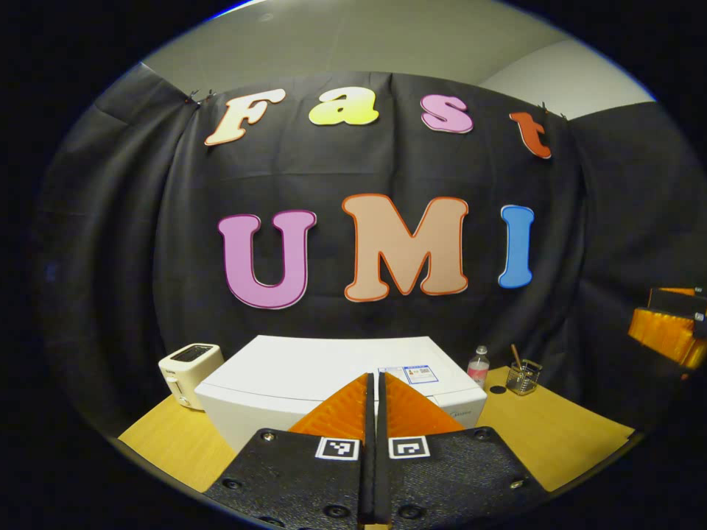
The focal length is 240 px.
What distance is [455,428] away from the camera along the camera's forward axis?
7.2 cm

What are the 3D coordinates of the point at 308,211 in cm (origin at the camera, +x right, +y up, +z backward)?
(-12.0, 15.8, -59.5)

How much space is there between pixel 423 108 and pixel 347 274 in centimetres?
68.3

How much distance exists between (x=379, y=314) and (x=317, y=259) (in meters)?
0.227

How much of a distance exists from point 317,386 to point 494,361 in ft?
2.092

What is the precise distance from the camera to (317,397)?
0.824 ft

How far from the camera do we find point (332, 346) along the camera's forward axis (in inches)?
16.94

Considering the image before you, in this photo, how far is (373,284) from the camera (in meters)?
0.589

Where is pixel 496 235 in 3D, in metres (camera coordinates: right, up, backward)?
(0.414, 0.099, -0.589)

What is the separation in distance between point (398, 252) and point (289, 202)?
0.330 meters

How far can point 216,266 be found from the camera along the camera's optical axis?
0.609m

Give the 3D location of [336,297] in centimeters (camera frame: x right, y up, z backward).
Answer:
(-4.5, -9.2, -59.3)

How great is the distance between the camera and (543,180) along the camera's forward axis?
590 millimetres

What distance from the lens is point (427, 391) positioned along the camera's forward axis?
252mm

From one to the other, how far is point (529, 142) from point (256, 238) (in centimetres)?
101.6

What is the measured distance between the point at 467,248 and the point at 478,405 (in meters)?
0.477

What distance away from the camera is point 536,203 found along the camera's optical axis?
591mm

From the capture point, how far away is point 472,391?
0.237m
